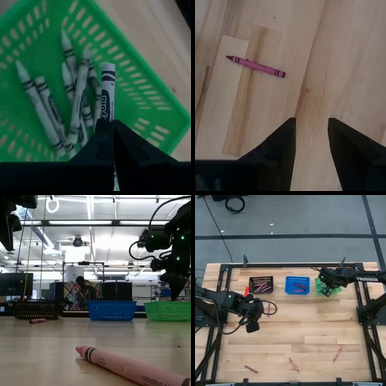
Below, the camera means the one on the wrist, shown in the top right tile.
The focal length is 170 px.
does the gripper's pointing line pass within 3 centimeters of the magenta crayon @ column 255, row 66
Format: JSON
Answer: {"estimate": false}
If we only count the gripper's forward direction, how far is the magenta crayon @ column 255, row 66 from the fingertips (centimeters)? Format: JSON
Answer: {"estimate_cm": 15.6}
